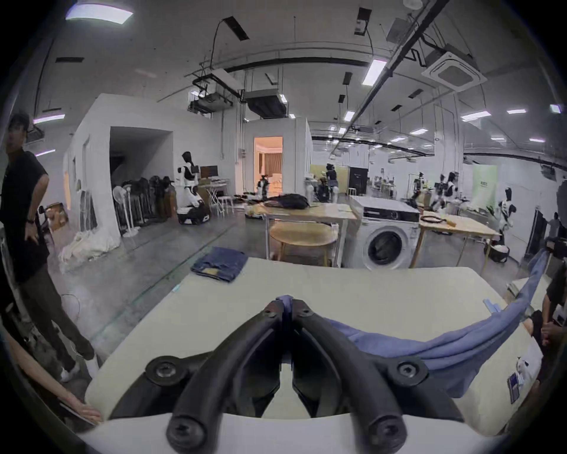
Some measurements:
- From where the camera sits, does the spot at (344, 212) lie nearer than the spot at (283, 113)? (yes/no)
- yes
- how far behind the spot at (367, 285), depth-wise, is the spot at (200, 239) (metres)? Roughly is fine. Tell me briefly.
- My estimate is 1.9 metres.
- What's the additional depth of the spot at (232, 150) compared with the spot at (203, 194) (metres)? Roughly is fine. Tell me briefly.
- Estimated 1.2 metres.
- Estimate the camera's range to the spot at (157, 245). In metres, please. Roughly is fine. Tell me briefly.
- Roughly 2.3 metres.
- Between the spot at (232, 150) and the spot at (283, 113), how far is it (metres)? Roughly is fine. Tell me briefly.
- That's roughly 2.3 metres.
